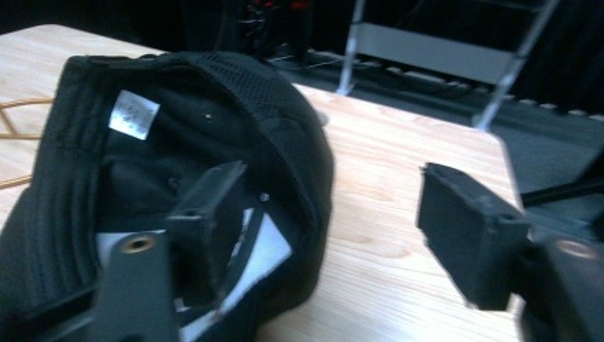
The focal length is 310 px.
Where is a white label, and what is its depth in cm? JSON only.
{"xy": [134, 110], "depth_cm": 22.5}
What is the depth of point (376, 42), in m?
1.561
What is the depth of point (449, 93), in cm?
190.2
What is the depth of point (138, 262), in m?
0.061
